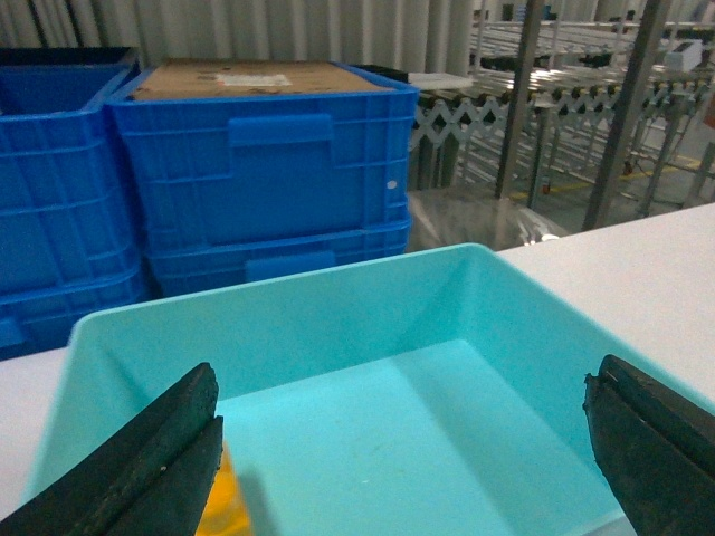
In this picture, the orange-yellow brick at (229, 504) is left of the gripper or right?
Answer: Left
Given the gripper's current pointing direction, how far ahead of the fingertips is the blue box at (279, 184), in centimetres? No need to be exact. Say it as you would aloud.
Answer: Forty-one centimetres
i need the depth for the orange-yellow brick at (229, 504)
Use centimetres. No need to be exact. Say it as you would aloud.
Answer: Twenty-three centimetres
